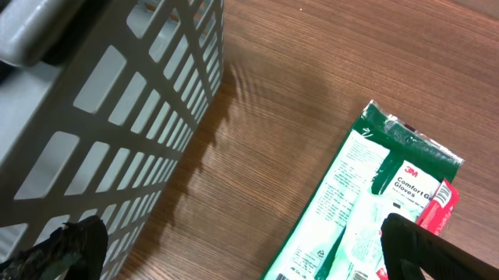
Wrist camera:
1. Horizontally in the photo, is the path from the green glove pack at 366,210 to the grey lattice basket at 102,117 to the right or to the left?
left
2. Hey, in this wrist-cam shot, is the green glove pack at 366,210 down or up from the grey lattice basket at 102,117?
down
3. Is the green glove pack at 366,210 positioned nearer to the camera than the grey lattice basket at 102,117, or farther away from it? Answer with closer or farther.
farther
